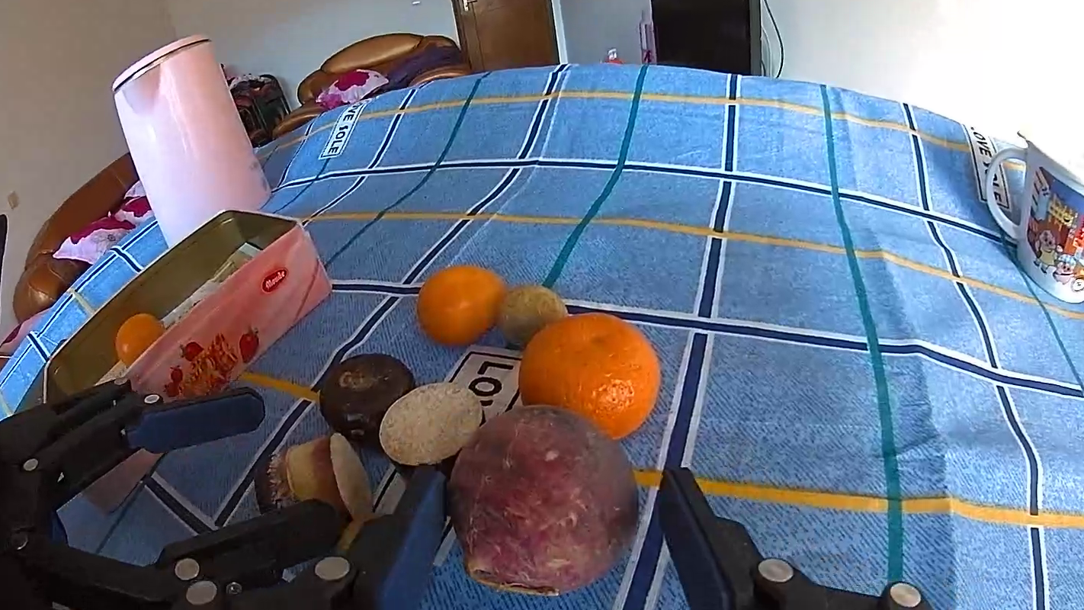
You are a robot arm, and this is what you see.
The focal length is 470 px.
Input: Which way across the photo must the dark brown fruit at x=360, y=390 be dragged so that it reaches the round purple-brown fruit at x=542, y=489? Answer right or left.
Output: right
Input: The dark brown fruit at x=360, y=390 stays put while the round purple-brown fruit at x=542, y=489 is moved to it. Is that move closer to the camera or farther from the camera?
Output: farther
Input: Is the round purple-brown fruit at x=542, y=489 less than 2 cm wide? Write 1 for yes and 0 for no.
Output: 0
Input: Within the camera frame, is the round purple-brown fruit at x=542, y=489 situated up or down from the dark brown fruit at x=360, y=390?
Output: down
